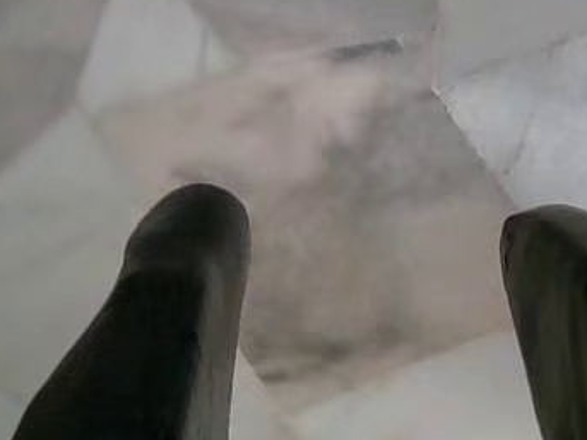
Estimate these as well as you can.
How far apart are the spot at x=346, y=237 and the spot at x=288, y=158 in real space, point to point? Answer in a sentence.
Measured in 3D, the distance from the spot at x=346, y=237 to the spot at x=288, y=158 is 96 millimetres.

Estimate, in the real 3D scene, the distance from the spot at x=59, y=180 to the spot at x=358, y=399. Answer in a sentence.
A string stretched from the spot at x=59, y=180 to the spot at x=358, y=399 would measure 407 millimetres.

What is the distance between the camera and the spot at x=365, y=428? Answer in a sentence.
The z-distance from the camera to the spot at x=365, y=428 is 681 millimetres.

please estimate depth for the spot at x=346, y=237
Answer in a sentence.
The camera is separated from the spot at x=346, y=237 by 671 millimetres.

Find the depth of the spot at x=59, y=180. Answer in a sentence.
The camera's distance to the spot at x=59, y=180 comes out to 790 millimetres.

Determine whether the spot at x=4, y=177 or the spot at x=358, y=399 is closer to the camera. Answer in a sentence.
Between the spot at x=4, y=177 and the spot at x=358, y=399, the one more in the foreground is the spot at x=358, y=399.

